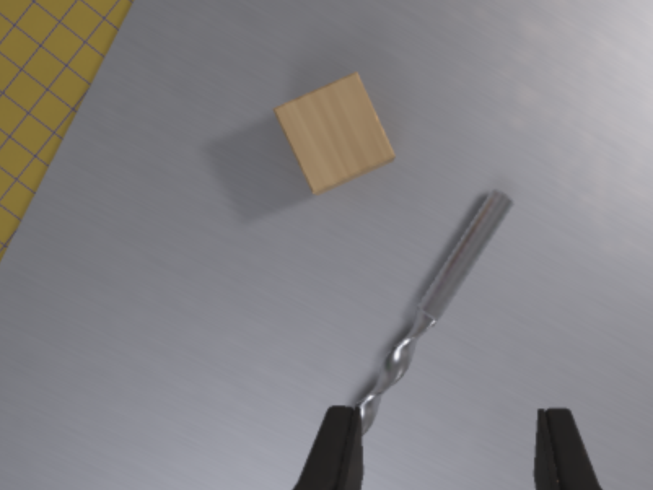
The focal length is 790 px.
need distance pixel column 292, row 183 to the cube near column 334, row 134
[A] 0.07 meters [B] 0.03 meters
[B]
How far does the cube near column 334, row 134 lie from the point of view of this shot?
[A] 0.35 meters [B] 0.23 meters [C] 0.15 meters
[B]
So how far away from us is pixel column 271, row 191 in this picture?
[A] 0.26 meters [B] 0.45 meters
[A]
